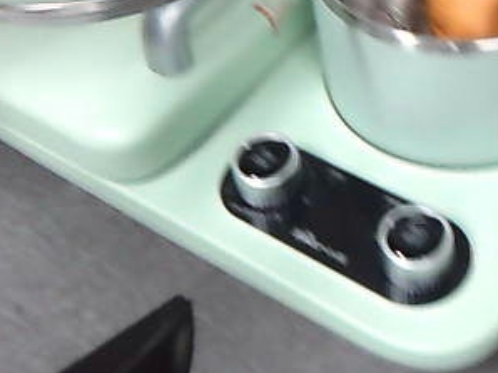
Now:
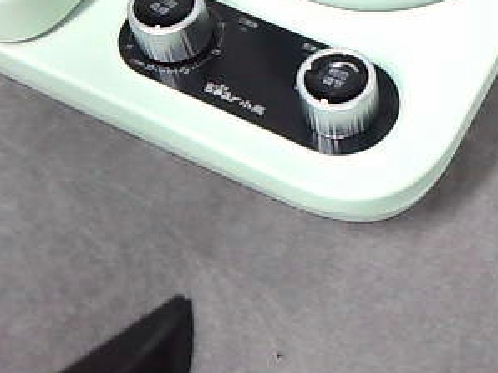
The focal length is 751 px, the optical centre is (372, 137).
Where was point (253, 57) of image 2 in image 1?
[339, 208]
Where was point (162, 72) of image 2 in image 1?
[255, 216]
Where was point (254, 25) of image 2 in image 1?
[342, 178]
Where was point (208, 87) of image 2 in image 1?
[295, 233]
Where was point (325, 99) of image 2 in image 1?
[402, 253]
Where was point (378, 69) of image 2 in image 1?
[454, 227]
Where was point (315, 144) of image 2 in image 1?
[390, 294]
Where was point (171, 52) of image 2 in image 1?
[266, 199]
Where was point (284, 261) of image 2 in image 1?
out of view
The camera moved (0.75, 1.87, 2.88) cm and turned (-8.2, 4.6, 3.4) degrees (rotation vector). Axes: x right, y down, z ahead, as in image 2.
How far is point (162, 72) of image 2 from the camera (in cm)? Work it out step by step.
Same point in image 1: (255, 216)
Lens distortion: small
With the camera's turn undone = (255, 216) rotated by (8.2, -4.6, -3.4) degrees = (195, 117)
Shift in y = 117 − 72 = 45 px
Pixels from centre = 117 − 137 = -20 px
Depth = (focal length × move down − pixels from centre × move ahead) ÷ shift = (751 × 1.87 − (-20) × 2.88) ÷ 45 = (1404.37 − (-57.6)) ÷ 45 = 1461.97 ÷ 45 = 32.5 cm
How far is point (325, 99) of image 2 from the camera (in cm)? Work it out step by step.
Same point in image 1: (402, 253)
Lens distortion: small
With the camera's turn undone = (402, 253) rotated by (8.2, -4.6, -3.4) degrees = (345, 144)
Shift in y = 144 − 99 = 45 px
Pixels from centre = 144 − 137 = 7 px
Depth = (focal length × move down − pixels from centre × move ahead) ÷ shift = (751 × 1.87 − 7 × 2.88) ÷ 45 = (1404.37 − 20.16) ÷ 45 = 1384.21 ÷ 45 = 30.8 cm
